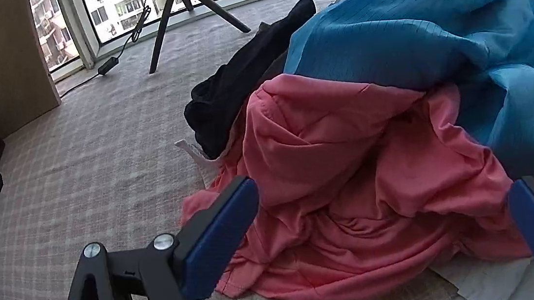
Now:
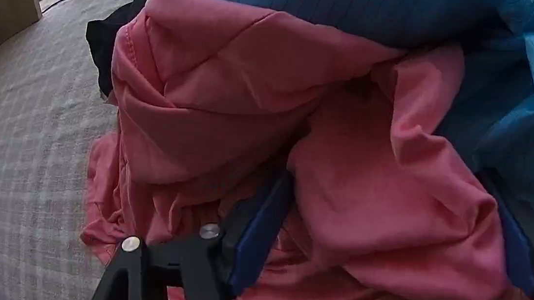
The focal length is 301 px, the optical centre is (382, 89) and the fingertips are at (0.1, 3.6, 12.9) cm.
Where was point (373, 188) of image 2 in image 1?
[431, 161]
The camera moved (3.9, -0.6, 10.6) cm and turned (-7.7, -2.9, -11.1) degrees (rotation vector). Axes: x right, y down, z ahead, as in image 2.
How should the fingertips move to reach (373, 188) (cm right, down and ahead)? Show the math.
Match in image 1: (431, 161)
Lens distortion: small
With the camera's turn undone = (431, 161) rotated by (7.7, 2.9, 11.1) degrees = (435, 129)
Shift in x = 435 − 373 = 62 px
Pixels from centre = 435 − 382 = 53 px
Depth = (focal length × move right − pixels from centre × move ahead) / shift = (301 × 3.9 − 53 × 10.6) / 62 = (1173.9 − 561.8) / 62 = 612.1 / 62 = 9.9 cm
Right of the camera ≈ -0.3 cm
Down from the camera ≈ 3.4 cm
Offset = (right, down, depth) − fingertips = (-0.3, 3.4, 9.9) − (0.1, 3.6, 12.9) = (-0.4, -0.2, -3.0) cm
Between the fingers? maybe
